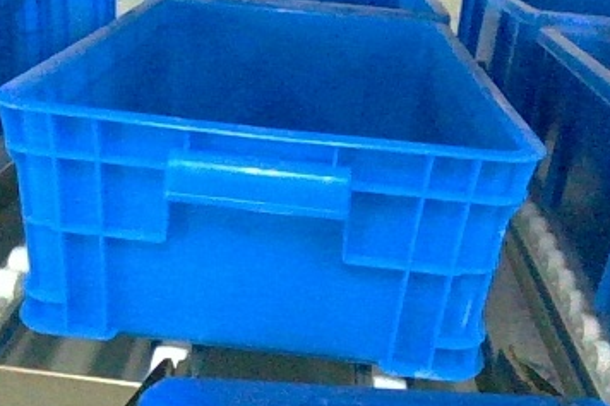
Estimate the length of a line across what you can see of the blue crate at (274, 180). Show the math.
True size ≈ 29.0 cm
Edge pixels: (10, 150), (515, 208)
Size in pixels = √((515 - 10)² + (208 - 150)²) = 508 px
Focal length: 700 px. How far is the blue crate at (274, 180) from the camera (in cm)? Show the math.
Distance from the camera = focal length × true size / size in pixels = 700 × 29.0 / 508 = 40.0 cm
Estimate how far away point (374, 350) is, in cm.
44.8
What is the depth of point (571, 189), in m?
0.641
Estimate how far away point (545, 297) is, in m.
0.584
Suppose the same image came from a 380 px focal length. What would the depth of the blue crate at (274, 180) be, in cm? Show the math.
Distance from the camera = focal length × true size / size in pixels = 380 × 29.0 / 508 = 21.7 cm
